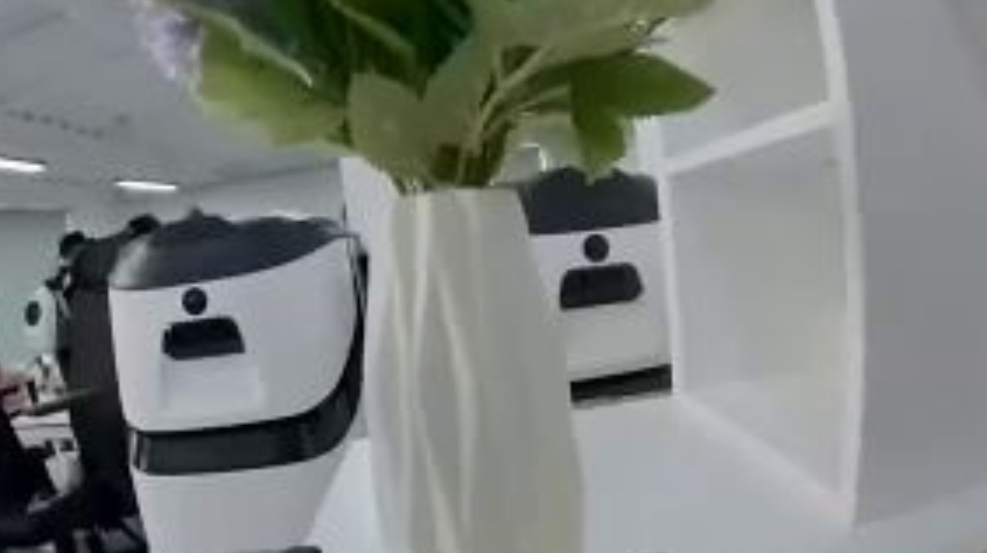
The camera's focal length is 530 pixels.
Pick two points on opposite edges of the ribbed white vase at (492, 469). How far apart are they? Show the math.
True size ≈ 7.2 cm
Opposite edges: (371, 477), (577, 464)
Size in the image = √((577 - 371)² + (477 - 464)²) = 206 px
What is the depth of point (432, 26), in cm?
11.3
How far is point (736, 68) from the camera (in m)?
0.52
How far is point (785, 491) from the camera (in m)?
0.35
